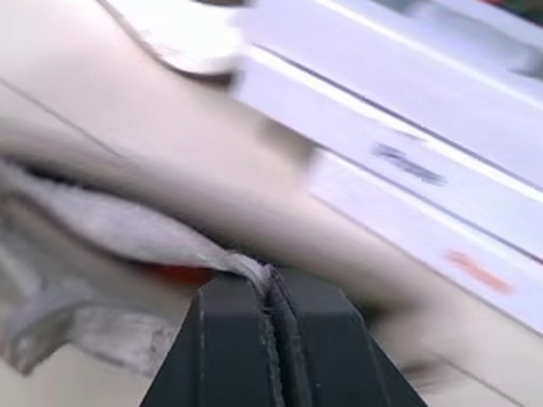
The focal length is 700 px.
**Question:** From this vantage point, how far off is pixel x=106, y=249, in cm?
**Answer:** 10.4

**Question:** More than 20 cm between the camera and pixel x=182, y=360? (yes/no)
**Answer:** No.

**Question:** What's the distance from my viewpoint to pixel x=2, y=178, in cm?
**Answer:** 10.5

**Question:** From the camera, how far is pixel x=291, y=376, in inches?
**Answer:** 2.7

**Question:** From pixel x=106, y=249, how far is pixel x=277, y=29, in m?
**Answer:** 0.237

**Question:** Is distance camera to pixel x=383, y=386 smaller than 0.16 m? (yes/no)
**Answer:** Yes.

